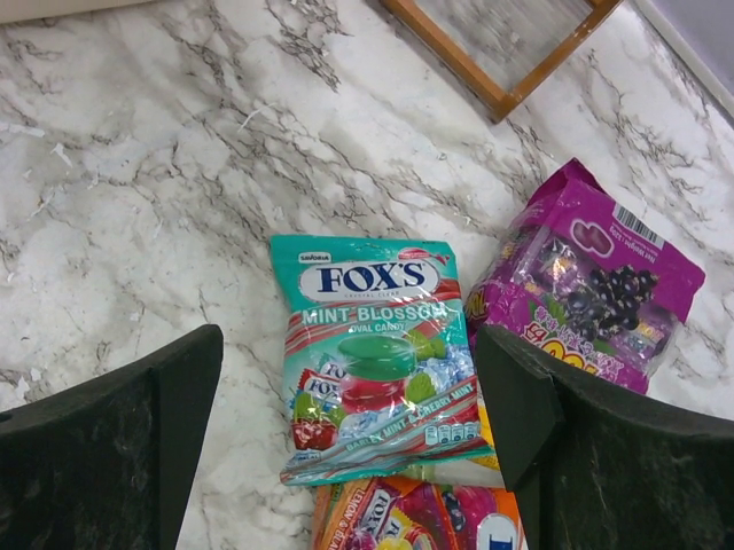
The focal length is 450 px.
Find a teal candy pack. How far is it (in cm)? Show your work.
Pixel: (381, 377)
Endpoints: (375, 240), (386, 474)
Span in pixels = sqrt((386 - 375)^2 + (474 - 240)^2) = 234 px
Actual span: about 16.1 cm
Depth = focal length * actual span / span in pixels = 450 * 16.1 / 234 = 31.0 cm
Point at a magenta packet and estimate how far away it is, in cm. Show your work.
Pixel: (582, 281)
Endpoints: (503, 242), (669, 342)
Span in pixels = sqrt((669 - 503)^2 + (342 - 242)^2) = 194 px
Actual span: about 13.4 cm
Depth = focal length * actual span / span in pixels = 450 * 13.4 / 194 = 31.1 cm
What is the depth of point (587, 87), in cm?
42.7
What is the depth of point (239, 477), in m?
0.298
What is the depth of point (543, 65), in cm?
37.1
